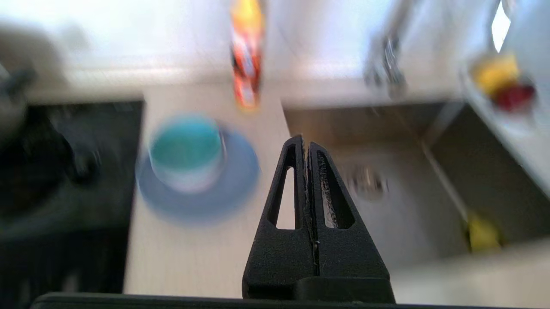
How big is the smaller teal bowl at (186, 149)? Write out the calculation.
True size ≈ 13.0 cm
Endpoints: (186, 116), (186, 192)
Size in the image = 192 − 116 = 76 px
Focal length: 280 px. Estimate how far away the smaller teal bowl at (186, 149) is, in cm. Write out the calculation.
Depth = focal length × true size ÷ size in the image = 280 × 13.0 ÷ 76 = 47.9 cm
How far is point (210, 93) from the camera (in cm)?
63.9
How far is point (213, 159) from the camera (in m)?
0.471
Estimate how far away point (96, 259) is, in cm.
39.4
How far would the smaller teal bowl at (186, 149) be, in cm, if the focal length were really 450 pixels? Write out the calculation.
Depth = focal length × true size ÷ size in the image = 450 × 13.0 ÷ 76 = 77.0 cm
